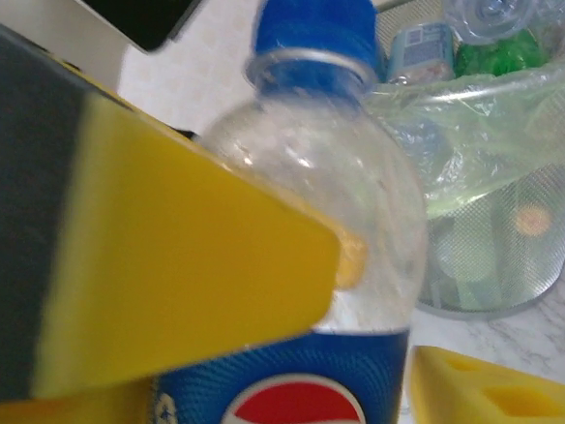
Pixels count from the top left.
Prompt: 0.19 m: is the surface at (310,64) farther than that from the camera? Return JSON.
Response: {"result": false}

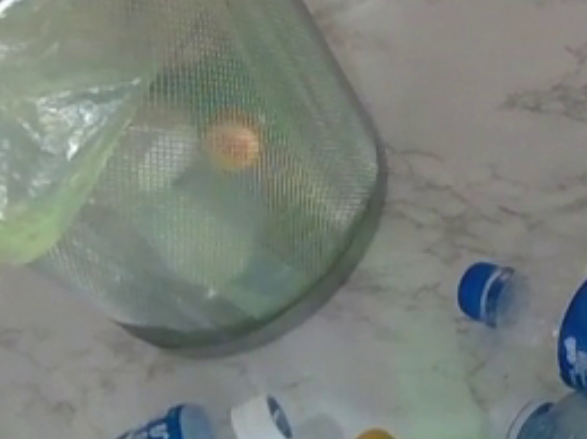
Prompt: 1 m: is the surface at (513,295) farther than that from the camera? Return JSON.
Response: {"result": false}

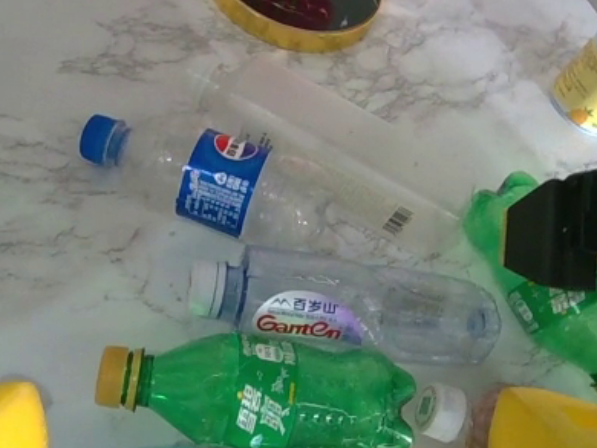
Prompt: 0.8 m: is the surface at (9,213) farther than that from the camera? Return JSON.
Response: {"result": false}

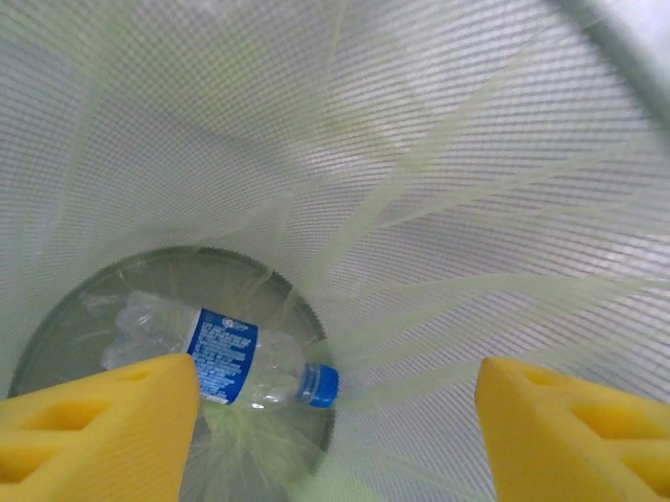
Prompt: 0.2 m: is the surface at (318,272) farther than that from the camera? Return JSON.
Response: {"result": true}

